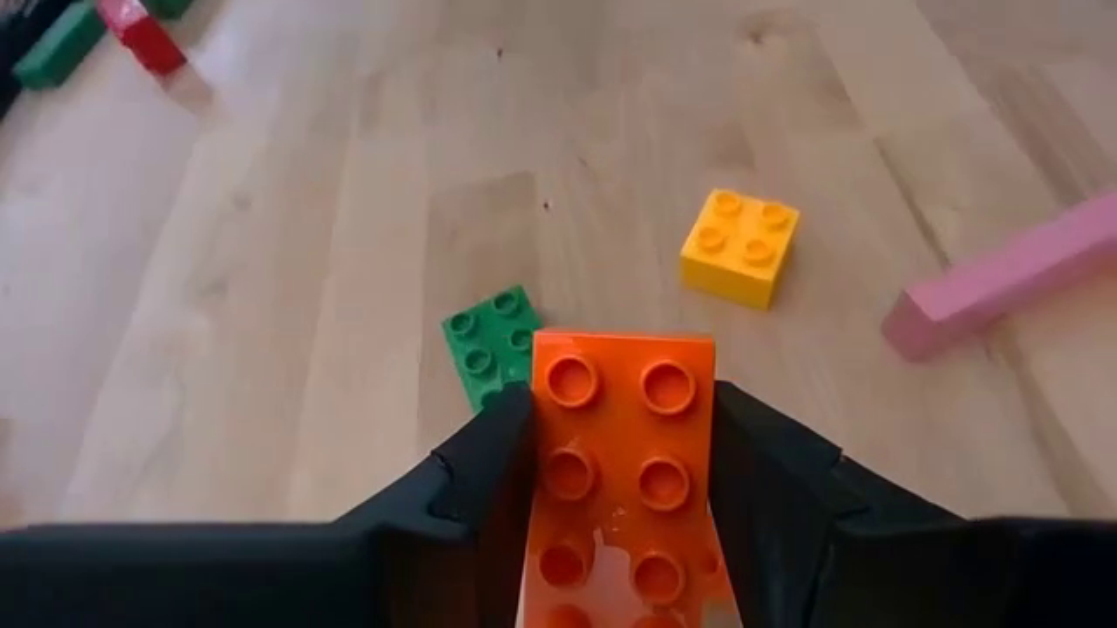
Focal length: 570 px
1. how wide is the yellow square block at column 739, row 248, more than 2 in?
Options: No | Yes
No
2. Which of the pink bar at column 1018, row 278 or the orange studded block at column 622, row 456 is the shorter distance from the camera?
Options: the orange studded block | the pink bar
the orange studded block
